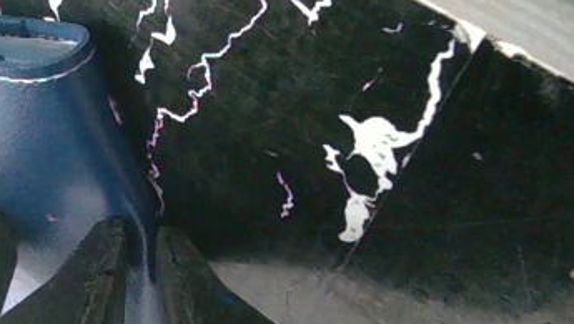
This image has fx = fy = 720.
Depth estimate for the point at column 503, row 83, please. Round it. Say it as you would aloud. Three inches
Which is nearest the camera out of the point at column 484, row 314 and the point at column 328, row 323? The point at column 484, row 314
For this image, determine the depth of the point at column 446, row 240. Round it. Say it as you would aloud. Four inches
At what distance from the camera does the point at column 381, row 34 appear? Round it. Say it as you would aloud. Four inches
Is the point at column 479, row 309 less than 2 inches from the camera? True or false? False
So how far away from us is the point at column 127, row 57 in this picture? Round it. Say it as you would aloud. Five inches
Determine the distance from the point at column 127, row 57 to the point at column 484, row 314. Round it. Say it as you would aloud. Three inches
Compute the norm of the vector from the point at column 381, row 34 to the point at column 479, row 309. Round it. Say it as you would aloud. Two inches
